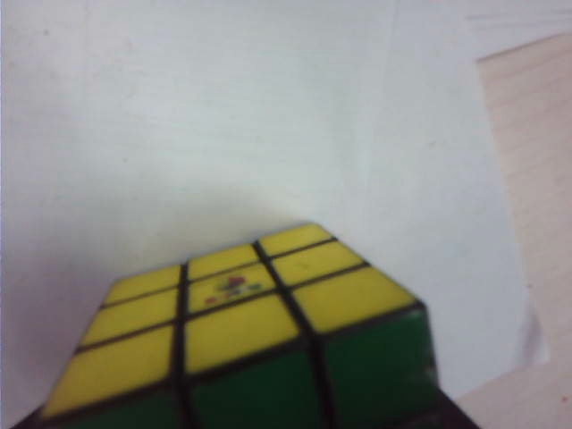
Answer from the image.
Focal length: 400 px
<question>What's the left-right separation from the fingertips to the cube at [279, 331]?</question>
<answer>right: 0.3 inches</answer>
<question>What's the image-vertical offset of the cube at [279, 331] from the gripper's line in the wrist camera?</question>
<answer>up: 1.2 inches</answer>
